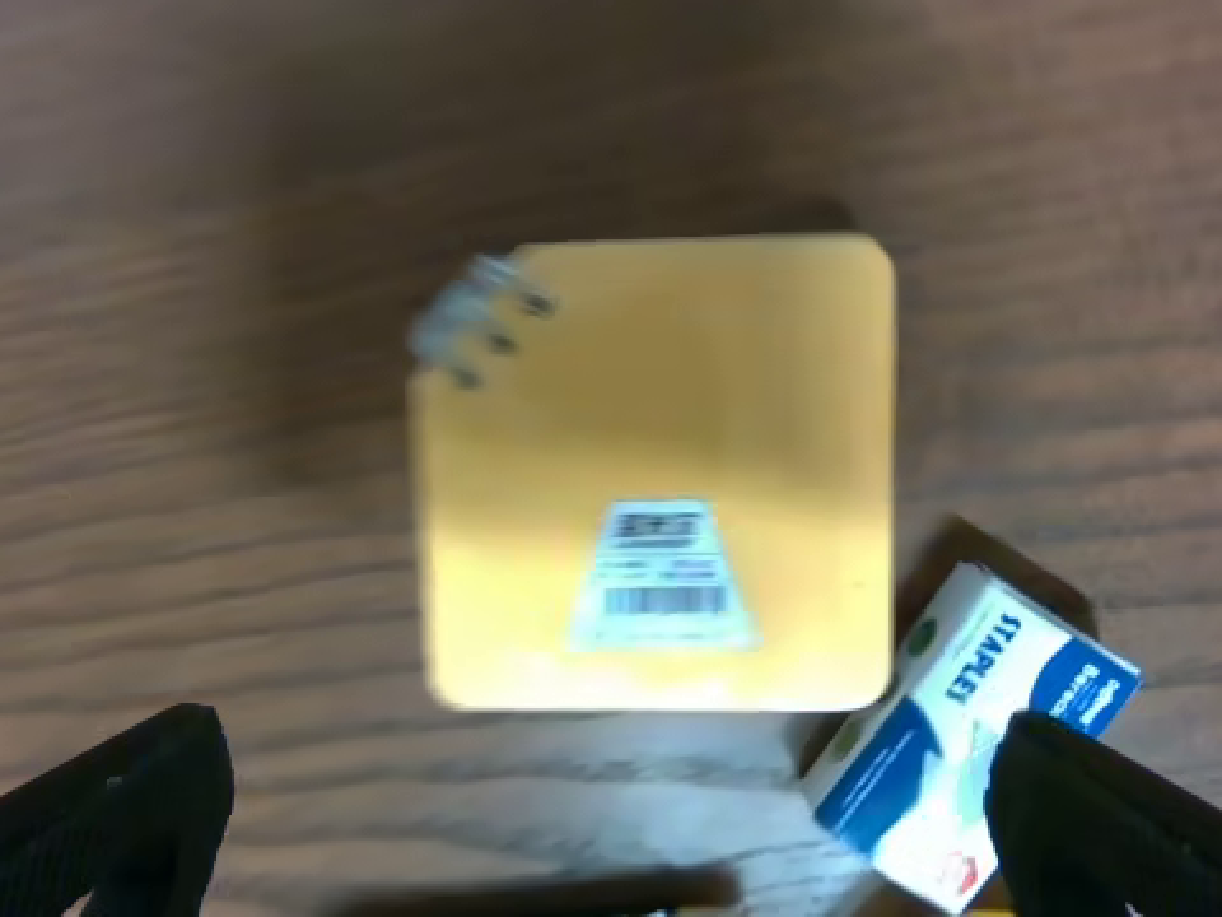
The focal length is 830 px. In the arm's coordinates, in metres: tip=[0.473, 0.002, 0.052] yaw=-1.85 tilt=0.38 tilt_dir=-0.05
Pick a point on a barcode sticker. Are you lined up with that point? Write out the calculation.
Barcode sticker: at (660, 599)
Where the gripper would land: (621, 631)
Offset right in the picture ≈ 0.007 m
Offset up in the picture ≈ 0.006 m
Picture right, in the arm's axes = (cos(yaw), sin(yaw)) = (cos(-1.85), sin(-1.85)) = (-0.276, -0.961)
Picture up, in the arm's axes = (-sin(yaw), cos(yaw)) = (0.961, -0.276)
Move = offset right × picture right + offset up × picture up = 0.007 × (-0.276, -0.961) + 0.006 × (0.961, -0.276) = (0.004, -0.008) m
New position = tip + move = (0.473, 0.002) + (0.004, -0.008) = (0.477, -0.006) m
Distance to move = √(0.004² + (-0.008)²) = 0.009 m
Lined up (within 0.02 m)? 0.009 < 0.02, so yes
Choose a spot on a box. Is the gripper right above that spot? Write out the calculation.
Box: at (994, 661)
Where the gripper would land: (621, 631)
Offset right in the picture ≈ 0.062 m
Offset up in the picture ≈ -0.002 m
Picture right, in the arm's axes = (cos(yaw), sin(yaw)) = (cos(-1.85), sin(-1.85)) = (-0.276, -0.961)
Picture up, in the arm's axes = (-sin(yaw), cos(yaw)) = (0.961, -0.276)
Move = offset right × picture right + offset up × picture up = 0.062 × (-0.276, -0.961) + (-0.002) × (0.961, -0.276) = (-0.019, -0.059) m
New position = tip + move = (0.473, 0.002) + (-0.019, -0.059) = (0.454, -0.057) m
Distance to move = √((-0.019)² + (-0.059)²) = 0.062 m
Lined up (within 0.02 m)? 0.062 ≥ 0.02, so no
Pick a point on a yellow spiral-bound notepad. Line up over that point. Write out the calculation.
Yellow spiral-bound notepad: at (655, 380)
Where the gripper would land: (621, 631)
Offset right in the picture ≈ 0.005 m
Offset up in the picture ≈ 0.043 m
Picture right, in the arm's axes = (cos(yaw), sin(yaw)) = (cos(-1.85), sin(-1.85)) = (-0.276, -0.961)
Picture up, in the arm's axes = (-sin(yaw), cos(yaw)) = (0.961, -0.276)
Move = offset right × picture right + offset up × picture up = 0.005 × (-0.276, -0.961) + 0.043 × (0.961, -0.276) = (0.040, -0.017) m
New position = tip + move = (0.473, 0.002) + (0.040, -0.017) = (0.513, -0.015) m
Distance to move = √(0.040² + (-0.017)²) = 0.043 m
Lined up already (within 0.02 m)? 0.043 ≥ 0.02, so no
